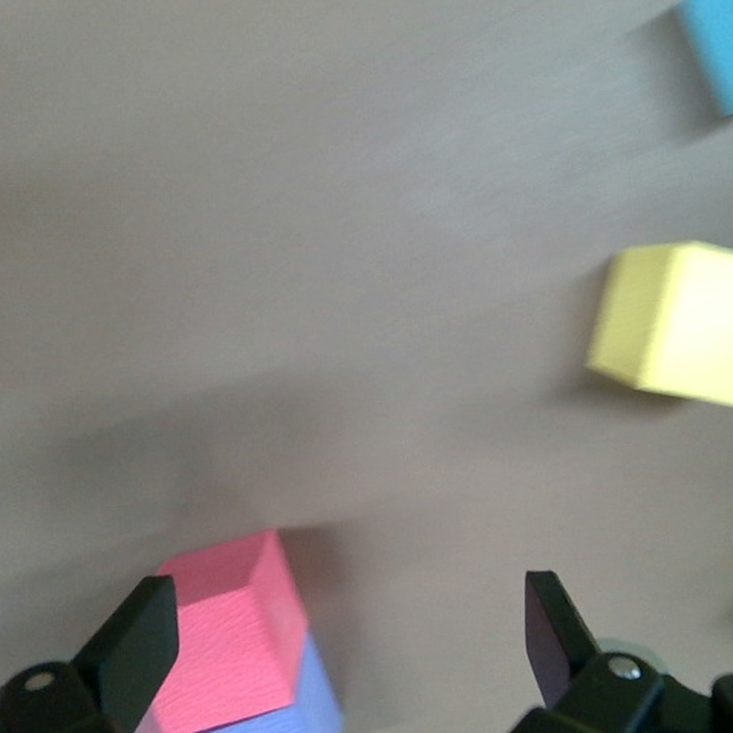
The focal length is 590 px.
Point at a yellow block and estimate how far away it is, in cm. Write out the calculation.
Pixel: (701, 320)
Edge pixels: (691, 396), (726, 248)
Span in pixels = √((726 − 691)² + (396 − 248)²) = 152 px
True span ≈ 6.3 cm
Distance from the camera = focal length × true span / span in pixels = 590 × 6.3 / 152 = 24.5 cm
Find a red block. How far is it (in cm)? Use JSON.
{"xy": [242, 614], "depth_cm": 25.1}
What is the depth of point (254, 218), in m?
0.28
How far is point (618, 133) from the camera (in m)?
0.29
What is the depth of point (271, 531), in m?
0.30
